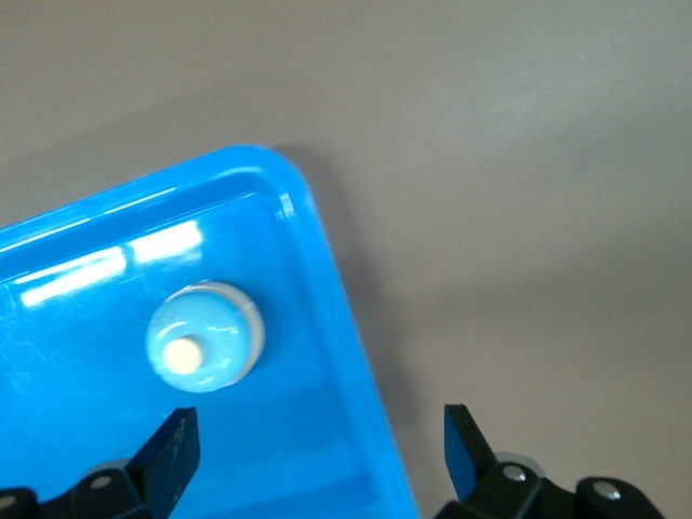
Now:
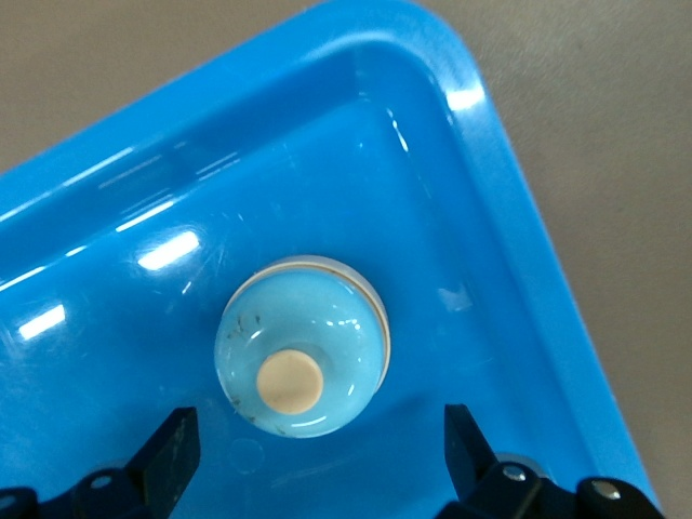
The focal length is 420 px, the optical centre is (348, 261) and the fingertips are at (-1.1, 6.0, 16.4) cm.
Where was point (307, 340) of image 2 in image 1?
[198, 334]
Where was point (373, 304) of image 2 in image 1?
[250, 315]
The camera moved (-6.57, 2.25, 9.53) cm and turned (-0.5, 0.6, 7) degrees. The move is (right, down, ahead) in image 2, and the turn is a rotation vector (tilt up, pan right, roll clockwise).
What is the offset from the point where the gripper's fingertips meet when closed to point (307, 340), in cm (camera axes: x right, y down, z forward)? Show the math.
Same point in image 1: (198, 334)
Lens distortion: small
Corrected for the turn = (198, 334) rotated by (0.5, -0.6, -7) degrees = (203, 349)
Disparity in x = 203 − 307 = -104 px
Pixels from centre = 203 − 348 = -145 px
Depth = (focal length × move right − pixels from centre × move ahead) ÷ disparity = (420 × (-6.57) − (-145) × 9.53) ÷ (-104) = (-2759.4 − (-1381.85)) ÷ (-104) = -1377.55 ÷ (-104) = 13.2 cm
Right of the camera = (x − centre x) × depth ÷ focal length = (307 − 348) × 13.2 ÷ 420 = -1.3 cm
Down from the camera = (y − centre y) × depth ÷ focal length = (340 − 261) × 13.2 ÷ 420 = 2.5 cm
From the fingertips = (right, down, depth) − fingertips = (-1.3, 2.5, 13.2) − (-1.1, 6.0, 16.4) = (-0.2, -3.5, -3.2) cm
Between the fingers? no
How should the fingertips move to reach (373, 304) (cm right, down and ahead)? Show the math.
Same point in image 1: (250, 315)
Lens distortion: small
Corrected for the turn = (250, 315) rotated by (0.5, -0.6, -7) degrees = (253, 323)
Disparity in x = 253 − 373 = -120 px
Pixels from centre = 253 − 348 = -95 px
Depth = (focal length × move right − pixels from centre × move ahead) ÷ disparity = (420 × (-6.57) − (-95) × 9.53) ÷ (-120) = (-2759.4 − (-905.35)) ÷ (-120) = -1854.05 ÷ (-120) = 15.5 cm
Right of the camera = (x − centre x) × depth ÷ focal length = (373 − 348) × 15.5 ÷ 420 = 0.9 cm
Down from the camera = (y − centre y) × depth ÷ focal length = (304 − 261) × 15.5 ÷ 420 = 1.6 cm
From the fingertips = (right, down, depth) − fingertips = (0.9, 1.6, 15.5) − (-1.1, 6.0, 16.4) = (2.0, -4.4, -0.9) cm
Between the fingers? no
